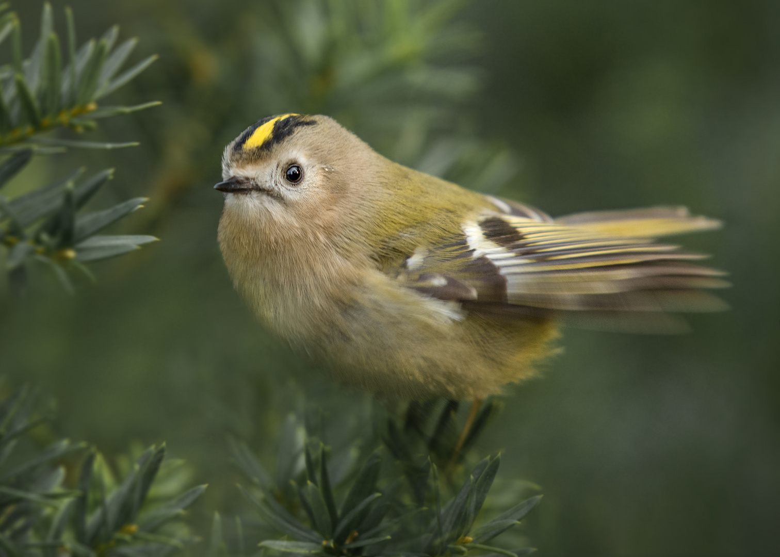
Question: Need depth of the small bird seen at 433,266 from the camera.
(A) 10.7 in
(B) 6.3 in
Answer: B

